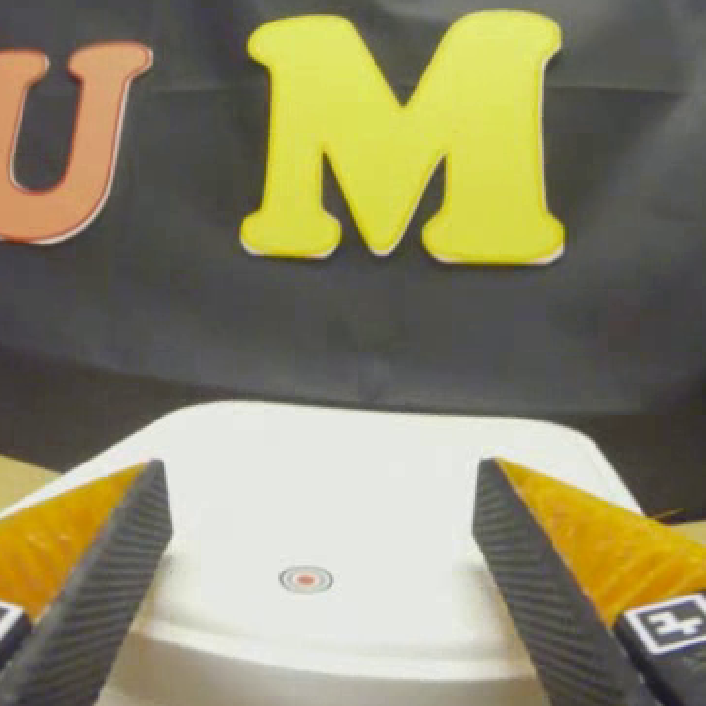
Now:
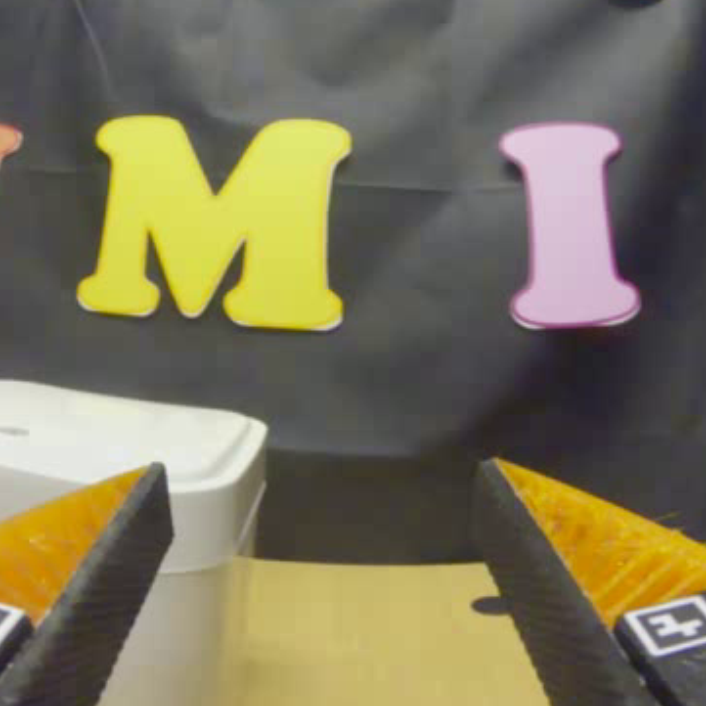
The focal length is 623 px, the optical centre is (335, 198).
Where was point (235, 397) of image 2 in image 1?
[440, 351]
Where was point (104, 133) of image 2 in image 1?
[257, 40]
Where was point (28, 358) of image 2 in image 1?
[185, 318]
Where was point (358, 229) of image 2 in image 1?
[574, 141]
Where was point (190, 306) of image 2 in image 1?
[381, 241]
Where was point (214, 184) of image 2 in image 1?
[399, 91]
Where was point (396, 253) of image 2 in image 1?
[619, 168]
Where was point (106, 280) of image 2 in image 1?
[275, 216]
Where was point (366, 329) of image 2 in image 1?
[591, 261]
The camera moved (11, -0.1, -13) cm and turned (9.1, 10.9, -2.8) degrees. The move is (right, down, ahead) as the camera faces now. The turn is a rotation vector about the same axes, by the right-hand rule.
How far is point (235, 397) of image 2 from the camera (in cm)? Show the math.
In image 1: (440, 351)
Lens distortion: too large to triangulate
Estimated depth ≈ 75.4 cm
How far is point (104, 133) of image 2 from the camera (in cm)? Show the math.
In image 1: (257, 40)
Lens distortion: too large to triangulate
Estimated depth ≈ 84.2 cm
